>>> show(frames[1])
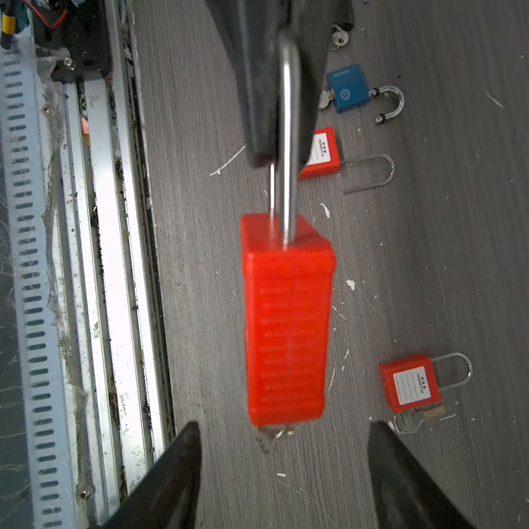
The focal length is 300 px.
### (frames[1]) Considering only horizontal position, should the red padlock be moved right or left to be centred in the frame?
left

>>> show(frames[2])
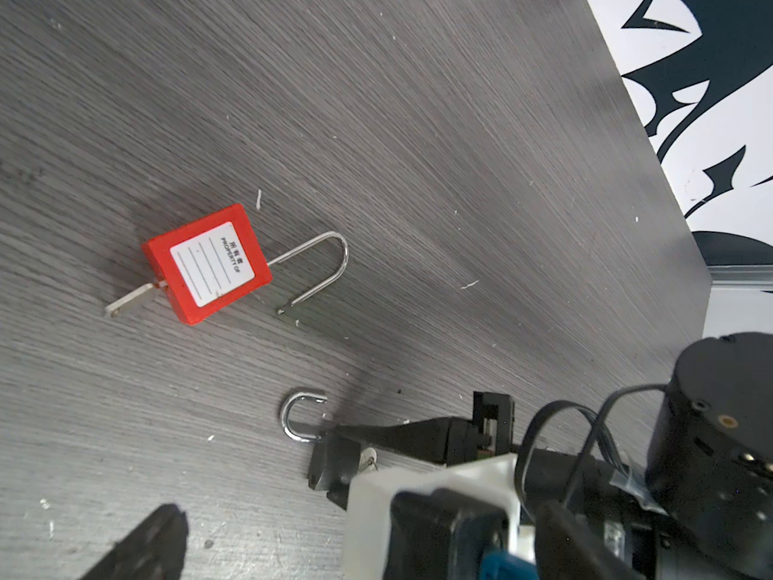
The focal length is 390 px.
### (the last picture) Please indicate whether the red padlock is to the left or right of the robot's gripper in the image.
left

